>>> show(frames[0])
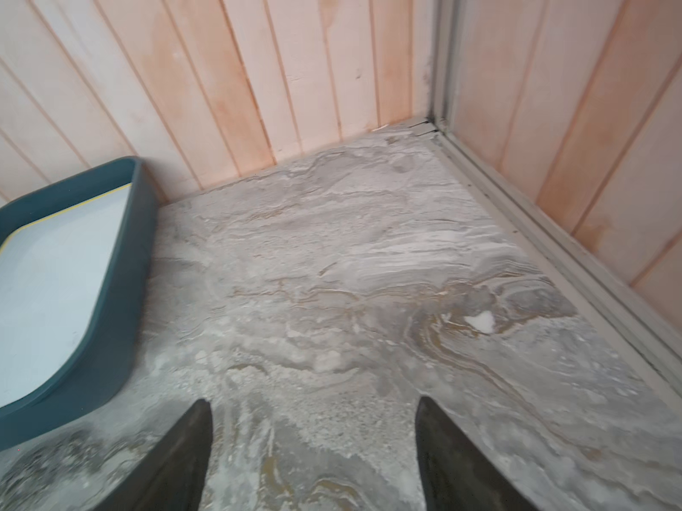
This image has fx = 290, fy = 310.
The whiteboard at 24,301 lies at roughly 32.4 centimetres from the camera.
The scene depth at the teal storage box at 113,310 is 25.0 centimetres.
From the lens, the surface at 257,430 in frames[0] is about 22.5 centimetres away.
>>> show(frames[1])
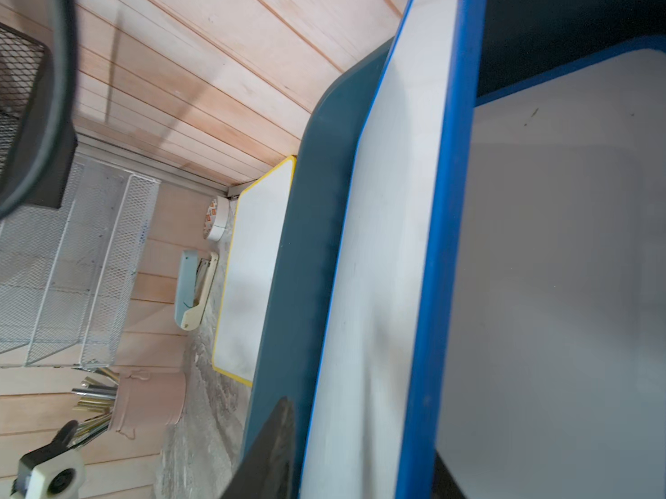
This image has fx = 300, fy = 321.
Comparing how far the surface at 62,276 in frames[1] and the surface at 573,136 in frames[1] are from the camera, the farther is the surface at 62,276 in frames[1].
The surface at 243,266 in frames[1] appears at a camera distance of 53.5 centimetres.
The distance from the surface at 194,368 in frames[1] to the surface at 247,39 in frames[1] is 58.9 centimetres.
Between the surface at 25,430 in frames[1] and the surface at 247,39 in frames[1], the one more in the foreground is the surface at 247,39 in frames[1].
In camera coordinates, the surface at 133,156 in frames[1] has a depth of 57.2 centimetres.
